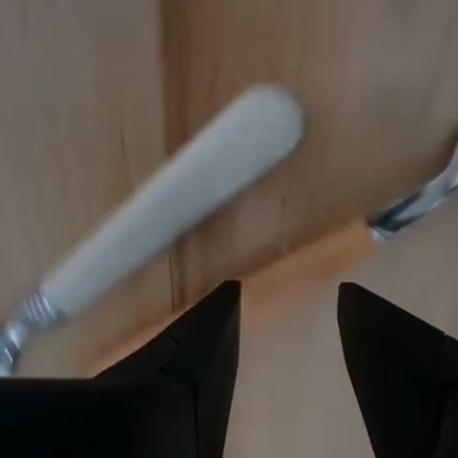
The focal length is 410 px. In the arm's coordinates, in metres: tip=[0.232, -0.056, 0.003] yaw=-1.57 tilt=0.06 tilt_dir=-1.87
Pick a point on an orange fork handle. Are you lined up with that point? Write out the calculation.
Orange fork handle: pixel (294, 265)
Going straight down, the gripper lands at: (291, 281)
Offset right in the image ≈ 0.001 m
Offset up in the image ≈ 0.005 m
Image right, in the arm's axes = (cos(yaw), sin(yaw)) = (cos(-1.57), sin(-1.57)) = (0.001, -1.000)
Image up, in the arm's axes = (-sin(yaw), cos(yaw)) = (1.000, 0.001)
Move = offset right × image right + offset up × image up = 0.001 × (0.001, -1.000) + 0.005 × (1.000, 0.001) = (0.005, -0.001) m
New position = tip + move = (0.232, -0.056) + (0.005, -0.001) = (0.237, -0.057) m
Length of the move = √(0.005² + (-0.001)²) = 0.005 m
Lined up (within 0.02 m)? 0.005 < 0.02, so yes
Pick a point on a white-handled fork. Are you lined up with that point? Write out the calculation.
White-handled fork: pixel (168, 202)
Going straight down, the gripper lands at: (291, 281)
Offset right in the image ≈ -0.033 m
Offset up in the image ≈ 0.027 m
Image right, in the arm's axes = (cos(yaw), sin(yaw)) = (cos(-1.57), sin(-1.57)) = (0.001, -1.000)
Image up, in the arm's axes = (-sin(yaw), cos(yaw)) = (1.000, 0.001)
Move = offset right × image right + offset up × image up = -0.033 × (0.001, -1.000) + 0.027 × (1.000, 0.001) = (0.027, 0.033) m
New position = tip + move = (0.232, -0.056) + (0.027, 0.033) = (0.259, -0.023) m
Length of the move = √(0.027² + 0.033²) = 0.043 m
Lined up (within 0.02 m)? 0.043 ≥ 0.02, so no
